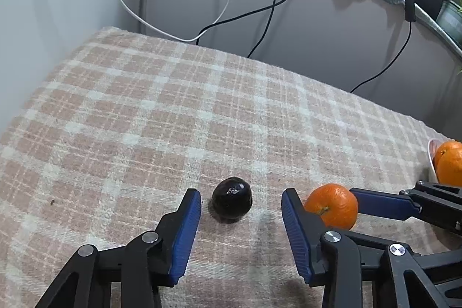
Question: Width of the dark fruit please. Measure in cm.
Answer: 2.6 centimeters

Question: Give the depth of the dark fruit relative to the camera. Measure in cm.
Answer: 12.4 centimeters

